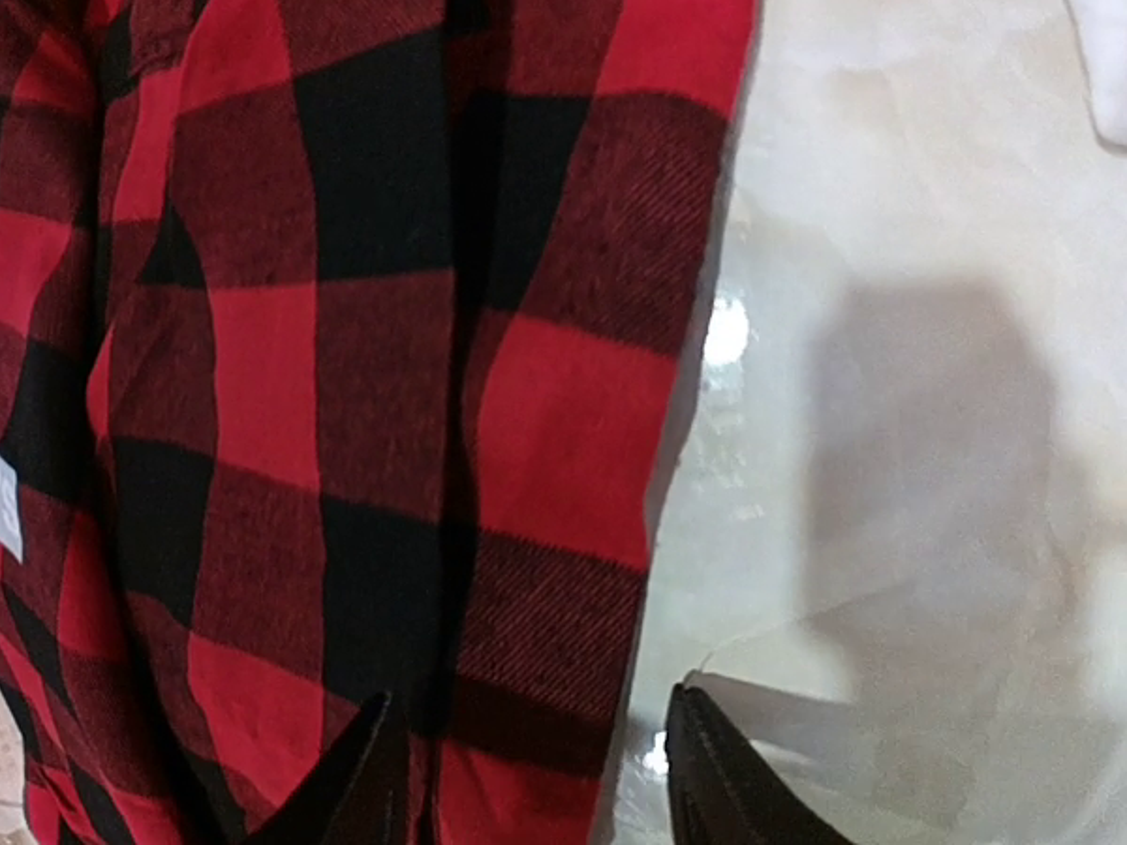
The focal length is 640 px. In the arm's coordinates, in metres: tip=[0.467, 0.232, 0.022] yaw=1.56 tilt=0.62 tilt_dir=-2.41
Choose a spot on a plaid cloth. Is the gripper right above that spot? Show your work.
Plaid cloth: pixel (331, 230)
Where the gripper would land: (545, 713)
Gap right in the image ≈ -0.038 m
Gap up in the image ≈ 0.083 m
Image right, in the arm's axes = (cos(yaw), sin(yaw)) = (cos(1.56), sin(1.56)) = (0.011, 1.000)
Image up, in the arm's axes = (-sin(yaw), cos(yaw)) = (-1.000, 0.011)
Move = gap right * image right + gap up * image up = -0.038 * (0.011, 1.000) + 0.083 * (-1.000, 0.011) = (-0.083, -0.037) m
Goal = tip + move = (0.467, 0.232) + (-0.083, -0.037) = (0.384, 0.195) m
Distance to move = sqrt((-0.083)^2 + (-0.037)^2) = 0.091 m
Lined up (within 0.02 m)? 0.091 >= 0.02, so no
